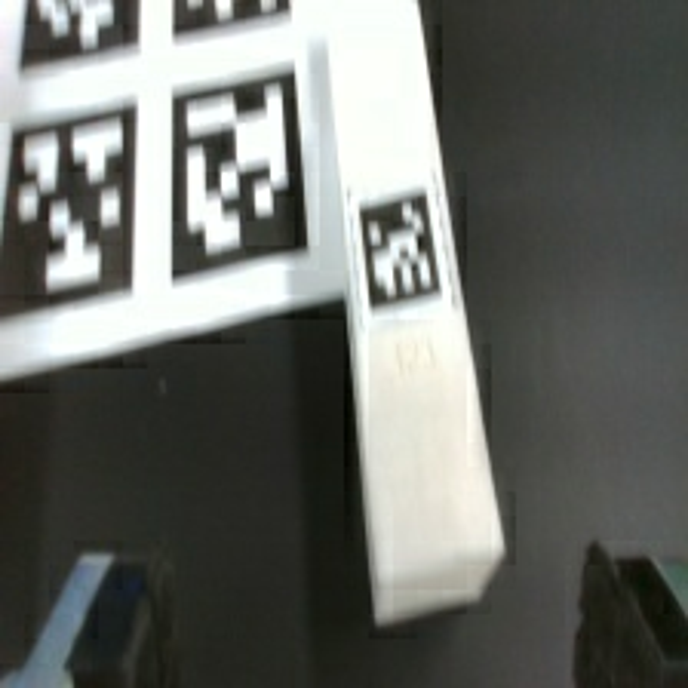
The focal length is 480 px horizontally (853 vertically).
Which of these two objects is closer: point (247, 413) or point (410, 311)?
point (410, 311)

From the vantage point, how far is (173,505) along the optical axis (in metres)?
0.148

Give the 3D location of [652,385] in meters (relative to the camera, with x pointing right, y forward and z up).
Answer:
(0.097, 0.155, -0.008)

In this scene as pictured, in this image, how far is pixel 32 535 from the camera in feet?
0.481

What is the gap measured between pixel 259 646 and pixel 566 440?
3.90 inches

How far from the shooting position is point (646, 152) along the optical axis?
0.585 feet

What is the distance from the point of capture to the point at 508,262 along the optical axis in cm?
16.8

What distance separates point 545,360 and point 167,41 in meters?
0.158

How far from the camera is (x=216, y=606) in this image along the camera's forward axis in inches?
5.53

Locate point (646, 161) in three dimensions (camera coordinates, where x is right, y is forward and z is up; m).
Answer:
(0.108, 0.177, 0.036)

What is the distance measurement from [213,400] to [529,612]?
102 mm

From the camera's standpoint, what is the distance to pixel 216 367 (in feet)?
0.524

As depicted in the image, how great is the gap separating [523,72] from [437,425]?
0.107 m

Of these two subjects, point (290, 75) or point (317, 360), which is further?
point (290, 75)

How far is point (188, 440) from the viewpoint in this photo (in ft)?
0.503

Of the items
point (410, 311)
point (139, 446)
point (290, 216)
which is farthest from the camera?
point (290, 216)

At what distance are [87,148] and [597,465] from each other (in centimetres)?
18.7

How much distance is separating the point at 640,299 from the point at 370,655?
11.2cm

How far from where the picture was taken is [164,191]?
177 millimetres

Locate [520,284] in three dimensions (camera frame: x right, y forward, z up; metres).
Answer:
(0.058, 0.165, 0.010)

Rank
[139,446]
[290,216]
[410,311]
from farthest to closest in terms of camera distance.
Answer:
[290,216], [139,446], [410,311]

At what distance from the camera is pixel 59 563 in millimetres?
145
